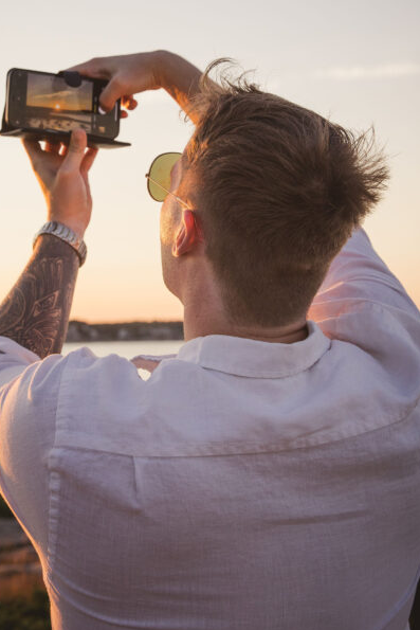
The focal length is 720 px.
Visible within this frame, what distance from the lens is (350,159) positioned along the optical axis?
3.94 feet

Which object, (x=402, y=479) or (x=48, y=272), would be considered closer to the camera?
(x=402, y=479)

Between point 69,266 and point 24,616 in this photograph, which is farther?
point 24,616

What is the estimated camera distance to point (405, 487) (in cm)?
122

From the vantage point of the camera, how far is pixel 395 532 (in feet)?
4.02

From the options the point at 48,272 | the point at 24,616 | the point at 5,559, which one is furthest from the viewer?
the point at 5,559

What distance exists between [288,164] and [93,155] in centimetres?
85

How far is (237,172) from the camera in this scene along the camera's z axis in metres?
1.14

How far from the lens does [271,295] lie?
3.89 feet

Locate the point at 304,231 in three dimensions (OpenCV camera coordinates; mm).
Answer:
(152, -137, 1162)

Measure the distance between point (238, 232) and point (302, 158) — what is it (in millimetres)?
157

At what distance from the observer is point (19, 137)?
178 cm

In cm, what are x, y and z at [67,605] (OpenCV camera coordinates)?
(-21, 43, 110)

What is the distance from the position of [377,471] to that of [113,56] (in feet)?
4.12

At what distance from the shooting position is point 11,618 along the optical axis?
6.79 meters

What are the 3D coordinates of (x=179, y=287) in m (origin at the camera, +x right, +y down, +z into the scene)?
(-0.06, -0.05, 1.30)

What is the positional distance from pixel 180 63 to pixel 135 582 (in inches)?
49.9

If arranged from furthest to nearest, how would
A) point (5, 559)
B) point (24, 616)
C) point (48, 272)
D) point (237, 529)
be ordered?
point (5, 559) > point (24, 616) > point (48, 272) > point (237, 529)

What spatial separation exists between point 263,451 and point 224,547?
0.47ft

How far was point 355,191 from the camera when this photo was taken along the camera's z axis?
1210mm

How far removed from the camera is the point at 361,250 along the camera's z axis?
154cm

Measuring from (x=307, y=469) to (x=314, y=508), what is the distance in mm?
61

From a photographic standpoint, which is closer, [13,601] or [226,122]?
[226,122]
